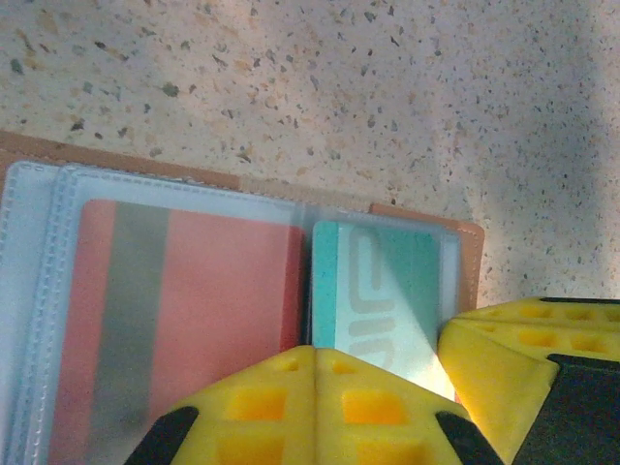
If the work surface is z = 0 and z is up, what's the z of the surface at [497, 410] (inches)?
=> It's 1.3 inches up.
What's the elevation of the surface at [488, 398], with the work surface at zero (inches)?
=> It's 1.2 inches up.
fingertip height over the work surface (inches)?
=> The drop is 0.8 inches.
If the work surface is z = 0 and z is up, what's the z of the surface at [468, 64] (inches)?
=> It's 0.0 inches up.
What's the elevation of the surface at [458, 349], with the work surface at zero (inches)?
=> It's 0.7 inches up.
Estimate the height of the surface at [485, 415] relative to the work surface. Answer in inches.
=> It's 1.2 inches up.
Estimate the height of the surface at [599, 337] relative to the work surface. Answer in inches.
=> It's 1.9 inches up.
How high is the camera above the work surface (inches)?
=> The camera is at 3.9 inches.
